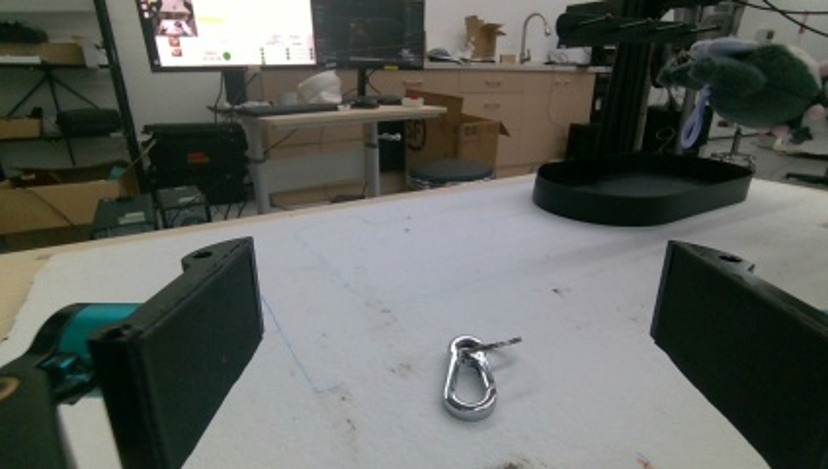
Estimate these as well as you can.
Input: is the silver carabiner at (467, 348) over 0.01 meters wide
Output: yes
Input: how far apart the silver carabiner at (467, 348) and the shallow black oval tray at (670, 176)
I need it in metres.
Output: 0.52 meters
